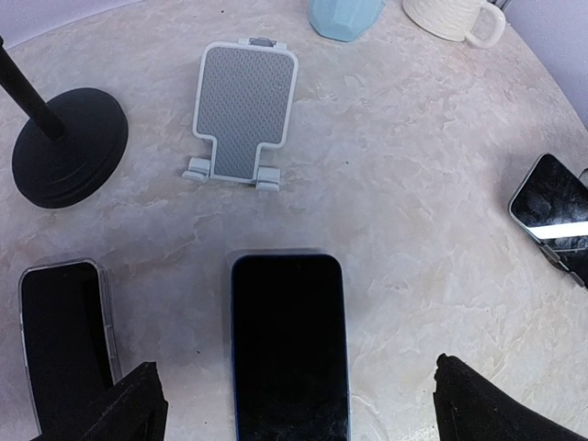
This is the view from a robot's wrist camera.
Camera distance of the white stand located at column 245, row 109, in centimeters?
20.8 centimeters
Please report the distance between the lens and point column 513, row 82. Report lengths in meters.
0.342 meters
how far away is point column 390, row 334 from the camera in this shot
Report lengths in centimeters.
20.8 centimeters
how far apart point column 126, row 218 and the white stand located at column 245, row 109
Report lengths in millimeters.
114 millimeters
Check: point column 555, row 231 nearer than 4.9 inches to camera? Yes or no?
no
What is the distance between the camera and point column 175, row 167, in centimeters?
23.1 centimeters
